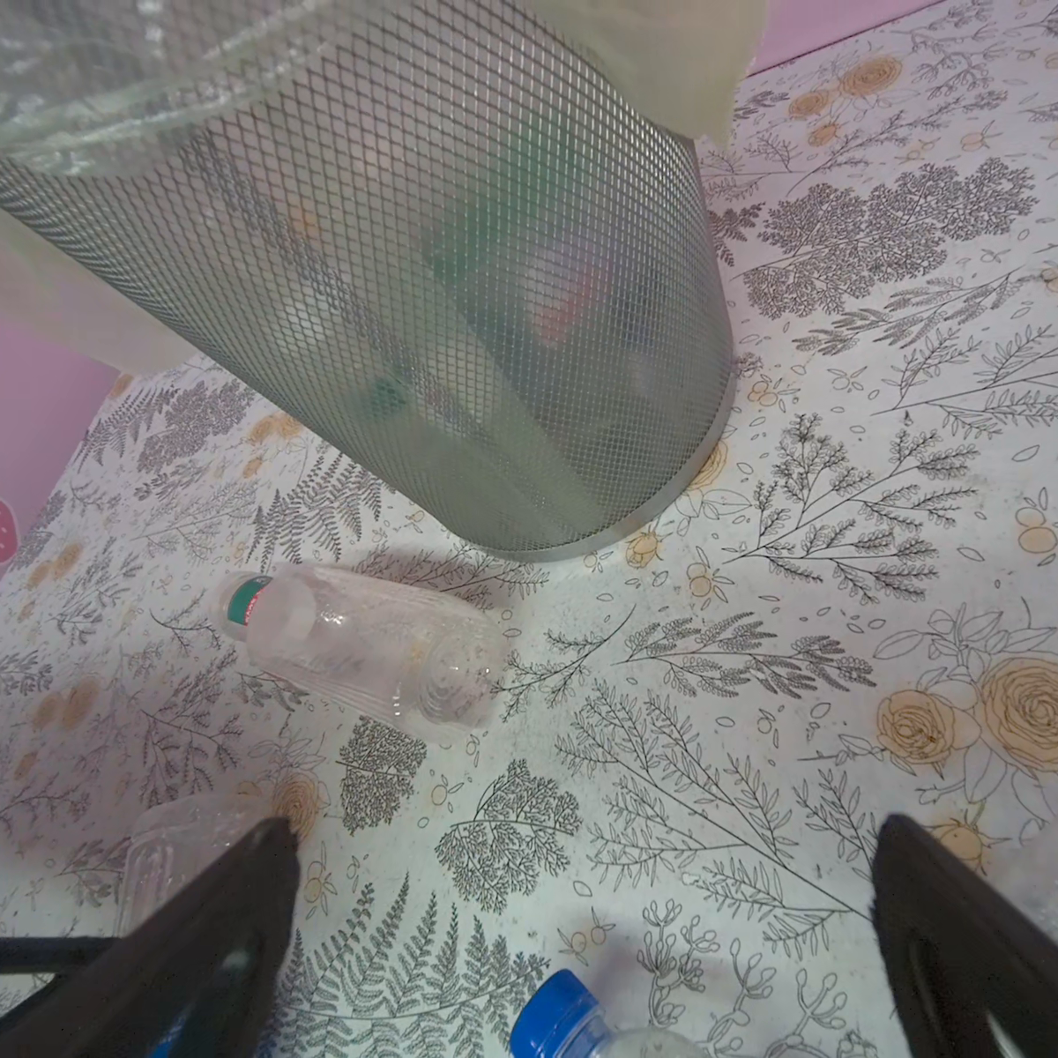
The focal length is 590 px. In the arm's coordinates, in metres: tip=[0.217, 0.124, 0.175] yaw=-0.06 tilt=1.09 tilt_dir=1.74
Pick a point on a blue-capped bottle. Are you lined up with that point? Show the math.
Blue-capped bottle: at (545, 1023)
Where the gripper would land if lowered vertically: (764, 905)
Error right in the image ≈ -0.070 m
Error up in the image ≈ -0.033 m
Image right, in the arm's axes = (cos(yaw), sin(yaw)) = (cos(-0.06), sin(-0.06)) = (0.998, -0.060)
Image up, in the arm's axes = (-sin(yaw), cos(yaw)) = (0.060, 0.998)
Move = error right × image right + error up × image up = -0.070 × (0.998, -0.060) + (-0.033) × (0.060, 0.998) = (-0.072, -0.029) m
Target = tip + move = (0.217, 0.124) + (-0.072, -0.029) = (0.145, 0.095) m
Length of the move = √((-0.072)² + (-0.029)²) = 0.078 m
Lined up (within 0.02 m)? 0.078 ≥ 0.02, so no
